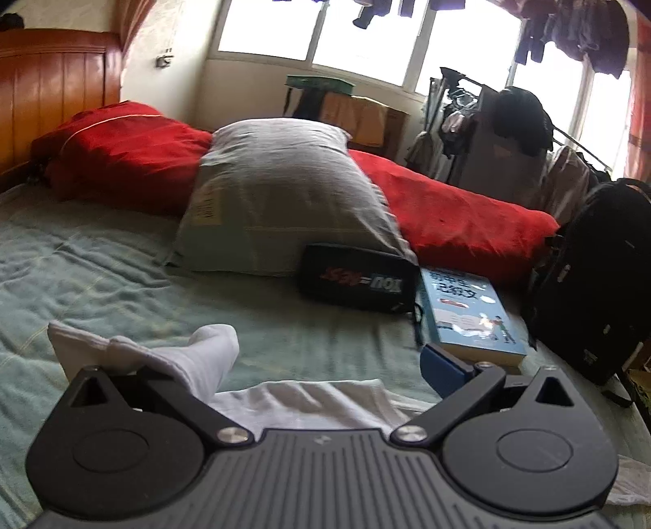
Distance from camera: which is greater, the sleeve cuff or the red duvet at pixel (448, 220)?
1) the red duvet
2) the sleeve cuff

1

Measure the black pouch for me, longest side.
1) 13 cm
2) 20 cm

2

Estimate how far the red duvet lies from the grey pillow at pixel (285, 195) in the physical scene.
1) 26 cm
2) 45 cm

2

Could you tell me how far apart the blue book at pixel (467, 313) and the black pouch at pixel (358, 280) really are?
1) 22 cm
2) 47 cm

1

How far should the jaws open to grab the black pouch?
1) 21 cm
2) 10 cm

2

